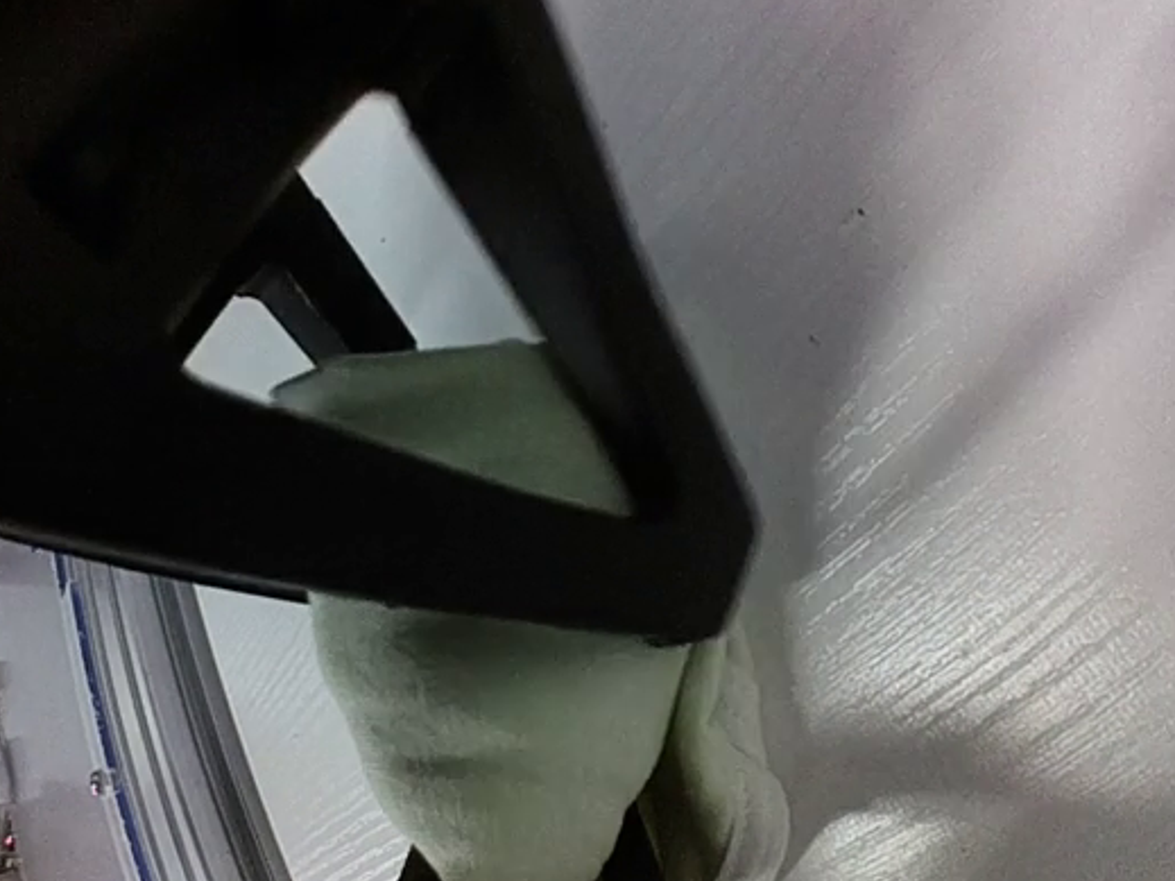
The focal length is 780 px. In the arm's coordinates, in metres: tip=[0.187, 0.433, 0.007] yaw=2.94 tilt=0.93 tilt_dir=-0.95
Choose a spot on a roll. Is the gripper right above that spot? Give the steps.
Roll: at (501, 746)
Where the gripper would land: (600, 793)
Offset right in the image ≈ 0.017 m (as if seen from straight overhead; perspective puts the point's pixel left of the landing spot)
Offset up in the image ≈ 0.019 m
Image right, in the arm's axes = (cos(yaw), sin(yaw)) = (cos(2.94), sin(2.94)) = (-0.980, 0.200)
Image up, in the arm's axes = (-sin(yaw), cos(yaw)) = (-0.200, -0.980)
Move = offset right * image right + offset up * image up = 0.017 * (-0.980, 0.200) + 0.019 * (-0.200, -0.980) = (-0.020, -0.015) m
Target = tip + move = (0.187, 0.433) + (-0.020, -0.015) = (0.167, 0.418) m
Distance to move = sqrt((-0.020)^2 + (-0.015)^2) = 0.025 m
Lined up (within 0.02 m)? 0.025 >= 0.02, so no
